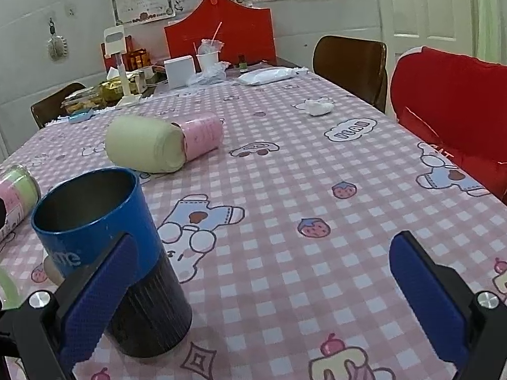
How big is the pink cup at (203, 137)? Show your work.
True size ≈ 5.3 cm
Edges: (196, 115), (208, 152)
Apparent size = √((208 - 196)² + (152 - 115)²) = 39 px
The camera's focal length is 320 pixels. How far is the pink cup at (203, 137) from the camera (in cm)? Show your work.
Distance = focal length × true size / apparent size = 320 × 5.3 / 39 = 43.5 cm
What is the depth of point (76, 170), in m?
0.468
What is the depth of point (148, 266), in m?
0.149
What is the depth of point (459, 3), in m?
1.680
